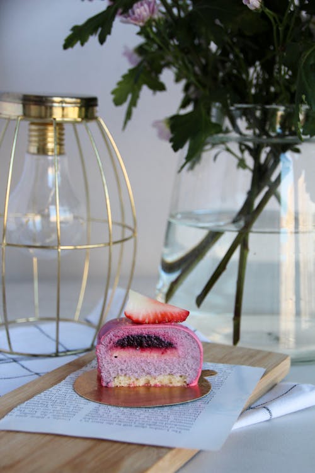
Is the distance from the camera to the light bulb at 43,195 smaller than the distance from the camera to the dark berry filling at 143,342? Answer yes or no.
No

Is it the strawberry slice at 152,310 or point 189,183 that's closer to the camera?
The strawberry slice at 152,310

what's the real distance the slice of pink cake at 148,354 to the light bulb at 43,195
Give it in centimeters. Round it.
18 centimeters

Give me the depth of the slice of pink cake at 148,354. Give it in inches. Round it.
30 inches

